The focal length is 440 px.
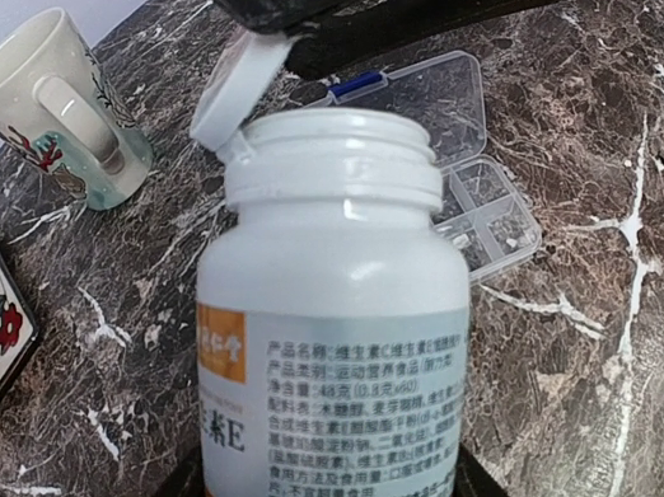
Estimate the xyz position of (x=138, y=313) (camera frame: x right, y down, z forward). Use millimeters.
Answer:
(-123, 42, 257)

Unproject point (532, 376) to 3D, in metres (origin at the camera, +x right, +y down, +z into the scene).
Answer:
(0.098, 0.063, 0.192)

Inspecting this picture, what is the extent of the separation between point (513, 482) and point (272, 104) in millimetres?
293

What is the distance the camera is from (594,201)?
0.738 feet

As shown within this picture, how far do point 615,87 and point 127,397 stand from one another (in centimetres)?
39.0

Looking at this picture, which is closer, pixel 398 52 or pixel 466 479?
pixel 466 479

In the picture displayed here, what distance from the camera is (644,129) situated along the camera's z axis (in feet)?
0.781

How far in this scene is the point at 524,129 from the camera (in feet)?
0.851

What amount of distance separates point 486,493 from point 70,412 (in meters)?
0.264

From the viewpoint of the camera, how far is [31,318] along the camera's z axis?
25.2 cm

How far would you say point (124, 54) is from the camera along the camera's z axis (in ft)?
1.392

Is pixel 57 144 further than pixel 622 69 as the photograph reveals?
No

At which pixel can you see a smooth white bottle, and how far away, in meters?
[331, 306], 0.056 meters

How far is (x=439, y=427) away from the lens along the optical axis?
62 mm

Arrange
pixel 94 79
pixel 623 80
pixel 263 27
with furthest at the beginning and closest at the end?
pixel 623 80
pixel 94 79
pixel 263 27

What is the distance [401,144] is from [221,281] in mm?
35

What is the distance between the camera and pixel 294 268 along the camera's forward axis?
58 mm

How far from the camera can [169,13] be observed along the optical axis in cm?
44.7
